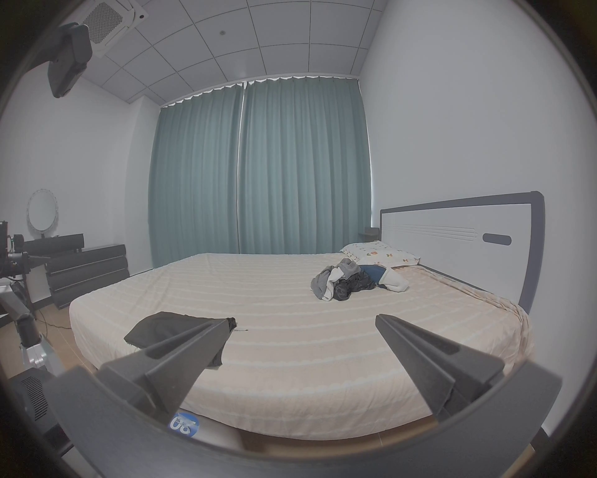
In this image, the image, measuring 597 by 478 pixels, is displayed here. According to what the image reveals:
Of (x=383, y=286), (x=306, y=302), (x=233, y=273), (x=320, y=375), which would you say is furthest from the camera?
(x=233, y=273)

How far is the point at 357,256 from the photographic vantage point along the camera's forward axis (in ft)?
4.104

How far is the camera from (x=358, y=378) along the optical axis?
0.899 feet

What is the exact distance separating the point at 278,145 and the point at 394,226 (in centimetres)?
164.3

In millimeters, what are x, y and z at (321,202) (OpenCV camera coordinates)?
(282, -457, 1956)

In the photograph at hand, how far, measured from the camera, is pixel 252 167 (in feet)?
6.284

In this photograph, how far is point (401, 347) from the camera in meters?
0.061

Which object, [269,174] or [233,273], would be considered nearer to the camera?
[233,273]

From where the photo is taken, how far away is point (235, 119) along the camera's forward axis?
1837 millimetres

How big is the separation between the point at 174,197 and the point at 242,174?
3.708 feet

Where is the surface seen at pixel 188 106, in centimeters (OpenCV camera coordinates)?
(-177.9, -215.2, 181.3)

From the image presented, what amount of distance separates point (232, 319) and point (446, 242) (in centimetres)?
114.6

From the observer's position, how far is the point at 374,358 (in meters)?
0.324

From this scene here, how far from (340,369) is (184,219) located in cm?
248.4

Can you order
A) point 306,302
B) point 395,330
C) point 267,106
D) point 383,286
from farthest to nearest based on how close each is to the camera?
point 267,106, point 383,286, point 306,302, point 395,330

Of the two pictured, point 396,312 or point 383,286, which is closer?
point 396,312

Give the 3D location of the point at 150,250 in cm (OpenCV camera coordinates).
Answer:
(-240.9, 17.0, 206.8)

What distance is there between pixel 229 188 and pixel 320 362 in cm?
209.9

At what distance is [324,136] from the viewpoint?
1.841 metres

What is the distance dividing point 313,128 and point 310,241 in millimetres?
1467

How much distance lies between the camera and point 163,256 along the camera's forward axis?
2.072m

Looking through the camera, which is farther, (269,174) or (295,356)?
(269,174)

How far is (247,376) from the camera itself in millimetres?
287
